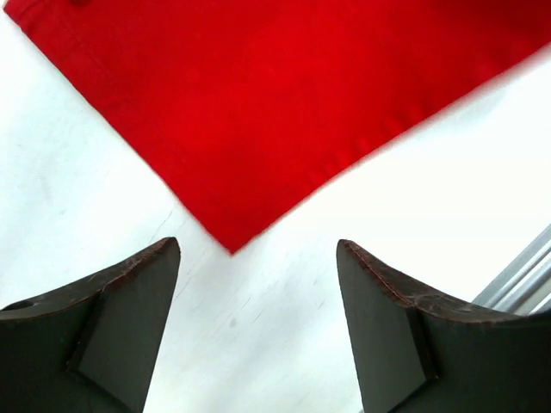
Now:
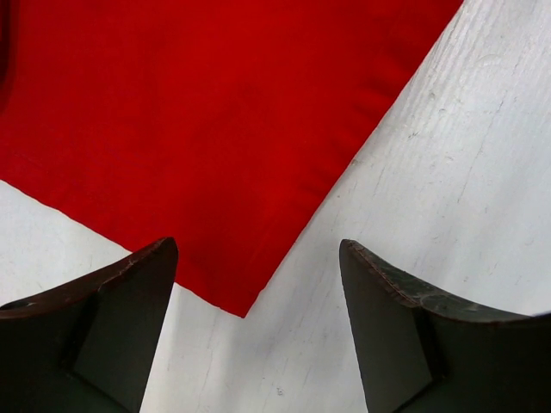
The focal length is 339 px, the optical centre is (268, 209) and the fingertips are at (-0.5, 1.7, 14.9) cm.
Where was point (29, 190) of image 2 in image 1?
[82, 87]
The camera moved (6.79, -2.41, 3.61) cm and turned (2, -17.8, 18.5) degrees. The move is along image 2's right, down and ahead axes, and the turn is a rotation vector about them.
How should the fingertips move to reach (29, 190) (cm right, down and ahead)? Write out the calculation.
Match in image 1: (82, 87)
Lens distortion: small
With the camera's turn undone = (82, 87) rotated by (-2, 17.8, -18.5) degrees = (179, 155)
Parallax in x = 179 - 29 = 150 px
Pixels from centre = 179 - 268 = -89 px
Depth = (focal length · move right - pixels from centre · move ahead) / parallax = (339 · 6.79 - (-89) · 3.61) / 150 = (2301.81 - (-321.29)) / 150 = 2623.1 / 150 = 17.5 cm
Right of the camera ≈ -12.5 cm
Down from the camera ≈ -1.0 cm
Offset = (right, down, depth) - fingertips = (-12.5, -1.0, 17.5) - (-0.5, 1.7, 14.9) = (-12.0, -2.7, 2.6) cm
Between the fingers? no
